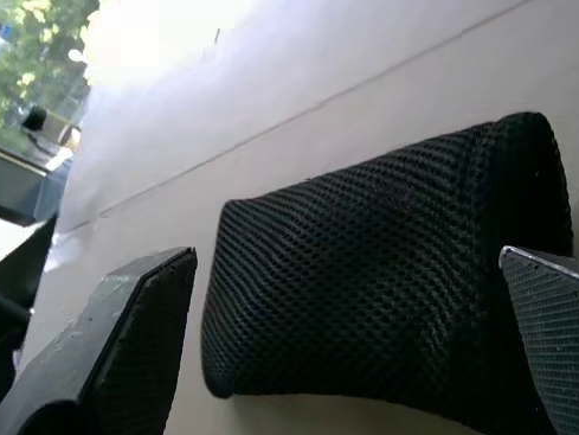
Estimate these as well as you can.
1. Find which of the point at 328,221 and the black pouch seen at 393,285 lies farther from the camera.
point at 328,221
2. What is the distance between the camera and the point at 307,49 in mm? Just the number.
272
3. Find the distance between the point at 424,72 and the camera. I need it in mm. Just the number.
205
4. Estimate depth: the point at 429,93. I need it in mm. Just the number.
198
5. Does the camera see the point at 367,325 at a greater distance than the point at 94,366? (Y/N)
Y
